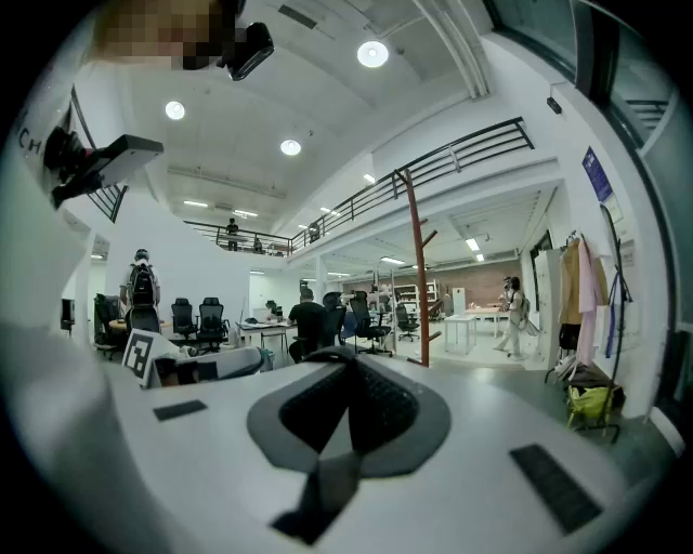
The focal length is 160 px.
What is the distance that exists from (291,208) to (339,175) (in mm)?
3130

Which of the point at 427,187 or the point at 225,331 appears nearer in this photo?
the point at 427,187

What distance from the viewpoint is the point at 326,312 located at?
2.042 m

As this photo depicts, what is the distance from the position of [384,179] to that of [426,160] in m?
1.019

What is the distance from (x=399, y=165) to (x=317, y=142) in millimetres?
3211

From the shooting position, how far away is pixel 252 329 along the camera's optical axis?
1.912 meters

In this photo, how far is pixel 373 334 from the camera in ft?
8.721

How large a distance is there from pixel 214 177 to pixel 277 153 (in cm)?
322.0

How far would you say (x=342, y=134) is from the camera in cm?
433.8

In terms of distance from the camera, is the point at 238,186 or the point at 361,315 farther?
the point at 238,186

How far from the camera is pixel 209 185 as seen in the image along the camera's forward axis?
5631 mm

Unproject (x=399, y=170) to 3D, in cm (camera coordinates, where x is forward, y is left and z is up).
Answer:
(318.3, -109.5, 231.9)

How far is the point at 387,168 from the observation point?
361.1 cm

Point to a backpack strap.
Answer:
(322, 492)

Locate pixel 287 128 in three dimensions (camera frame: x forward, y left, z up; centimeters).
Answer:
(390.9, 194.4, 459.9)

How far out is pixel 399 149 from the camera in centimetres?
333.2

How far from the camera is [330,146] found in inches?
186.53

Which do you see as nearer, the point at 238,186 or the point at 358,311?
the point at 358,311
